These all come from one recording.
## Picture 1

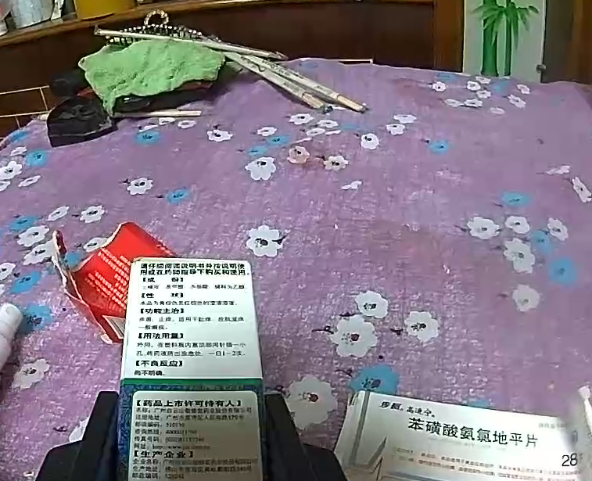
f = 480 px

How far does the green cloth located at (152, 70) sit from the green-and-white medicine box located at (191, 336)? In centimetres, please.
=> 42 centimetres.
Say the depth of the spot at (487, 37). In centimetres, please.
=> 83 centimetres.
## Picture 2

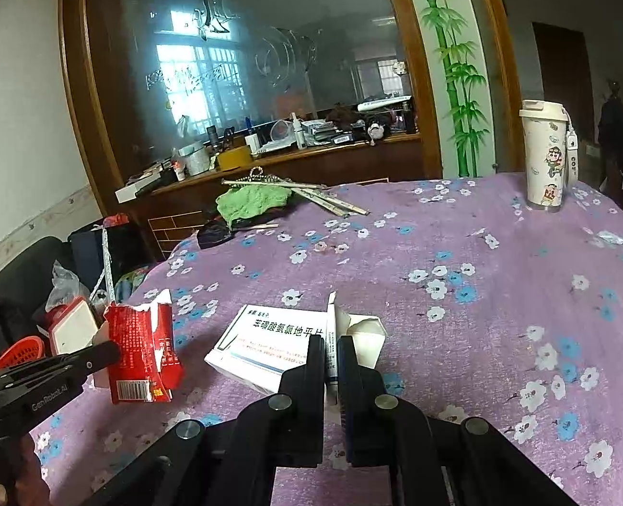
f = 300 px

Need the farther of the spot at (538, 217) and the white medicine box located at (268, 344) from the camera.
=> The spot at (538, 217).
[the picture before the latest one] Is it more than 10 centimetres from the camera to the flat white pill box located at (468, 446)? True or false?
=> True.
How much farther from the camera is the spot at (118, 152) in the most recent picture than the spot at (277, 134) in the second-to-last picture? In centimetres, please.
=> 63 centimetres.
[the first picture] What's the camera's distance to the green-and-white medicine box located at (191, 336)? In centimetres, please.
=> 12 centimetres.
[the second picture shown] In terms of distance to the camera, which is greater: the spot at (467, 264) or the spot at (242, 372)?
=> The spot at (467, 264).
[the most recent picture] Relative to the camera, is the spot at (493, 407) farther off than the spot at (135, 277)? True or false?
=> False.
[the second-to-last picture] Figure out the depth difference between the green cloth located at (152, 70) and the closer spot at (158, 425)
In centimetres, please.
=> 37 centimetres.
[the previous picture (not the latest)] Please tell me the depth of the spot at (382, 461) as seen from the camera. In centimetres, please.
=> 16 centimetres.
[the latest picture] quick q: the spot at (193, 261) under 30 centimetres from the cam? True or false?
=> False.
